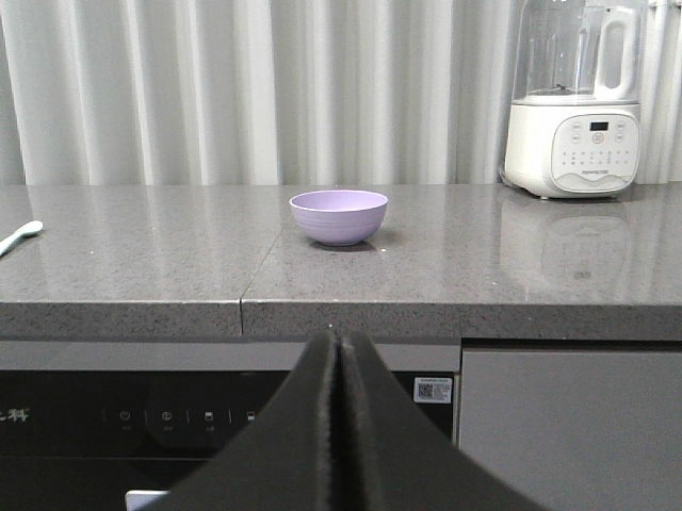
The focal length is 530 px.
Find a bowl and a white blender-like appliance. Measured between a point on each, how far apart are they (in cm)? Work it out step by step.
Bowl: at (337, 217), depth ≈ 64.9 cm
White blender-like appliance: at (573, 137), depth ≈ 87.4 cm
Difference across the image ≈ 40.9 cm
Depth difference = 87.4 - 64.9 = 22.5 cm
Straight-line distance = √(difference across the image² + depth difference²) = √(40.9² + 22.5²) = 46.7 cm
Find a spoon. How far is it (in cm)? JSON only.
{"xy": [29, 229], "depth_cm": 76.0}
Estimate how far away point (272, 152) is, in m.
1.121
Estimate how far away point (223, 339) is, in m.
0.550
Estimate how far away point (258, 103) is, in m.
1.104
